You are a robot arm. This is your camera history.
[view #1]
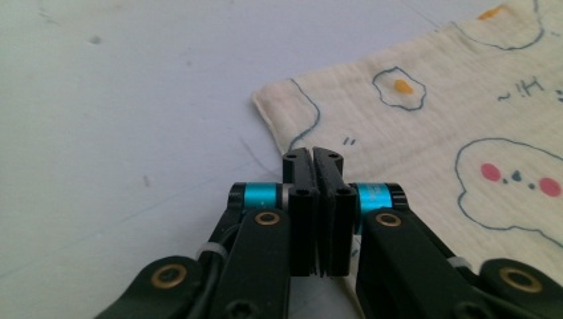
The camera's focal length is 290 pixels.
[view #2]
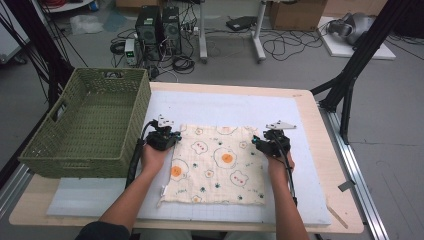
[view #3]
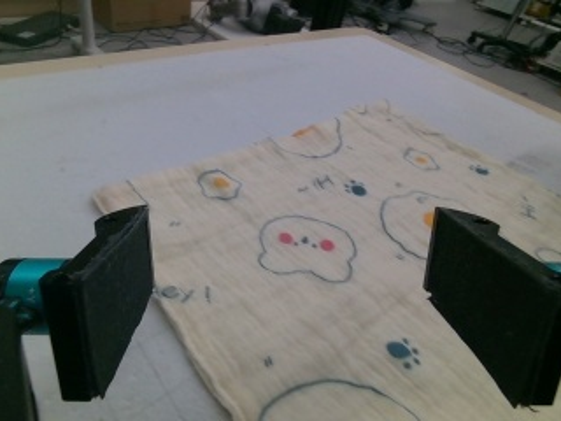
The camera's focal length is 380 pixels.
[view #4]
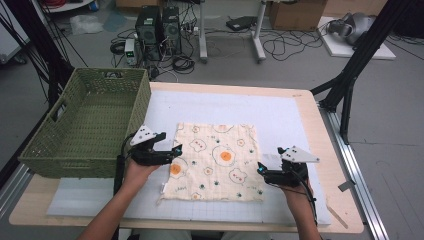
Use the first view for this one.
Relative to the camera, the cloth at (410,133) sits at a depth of 14 cm.
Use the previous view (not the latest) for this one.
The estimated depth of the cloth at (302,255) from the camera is 21 cm.
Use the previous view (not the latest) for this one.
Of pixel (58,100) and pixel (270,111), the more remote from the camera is pixel (270,111).
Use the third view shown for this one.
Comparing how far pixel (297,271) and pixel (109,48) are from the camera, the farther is pixel (109,48).
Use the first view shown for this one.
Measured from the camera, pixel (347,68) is 16 cm away.
